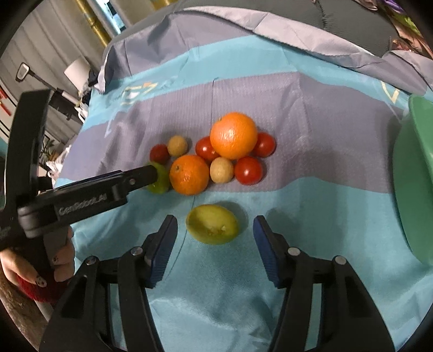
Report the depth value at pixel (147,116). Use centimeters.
26.0 centimetres.

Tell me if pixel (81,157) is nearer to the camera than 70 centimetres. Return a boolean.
True

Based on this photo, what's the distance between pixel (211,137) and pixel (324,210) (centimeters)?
11.8 centimetres.

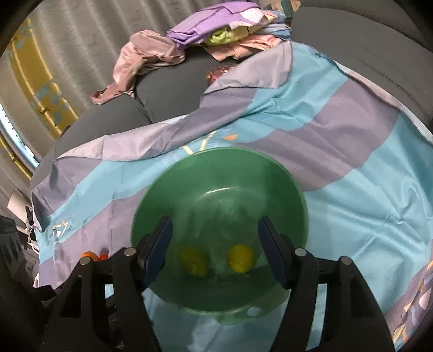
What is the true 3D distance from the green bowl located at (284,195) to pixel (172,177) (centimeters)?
15.7 centimetres.

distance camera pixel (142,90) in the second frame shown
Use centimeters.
43.8 centimetres.

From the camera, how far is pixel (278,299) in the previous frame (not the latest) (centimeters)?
9.0 centimetres.

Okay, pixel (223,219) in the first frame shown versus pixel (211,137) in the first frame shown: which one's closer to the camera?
Pixel (223,219) in the first frame shown.

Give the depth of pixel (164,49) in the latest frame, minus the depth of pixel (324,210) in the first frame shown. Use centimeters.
24.5 centimetres.

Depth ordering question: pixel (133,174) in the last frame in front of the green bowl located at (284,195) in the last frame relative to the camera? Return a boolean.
False

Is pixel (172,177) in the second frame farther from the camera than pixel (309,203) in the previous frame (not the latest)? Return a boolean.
True

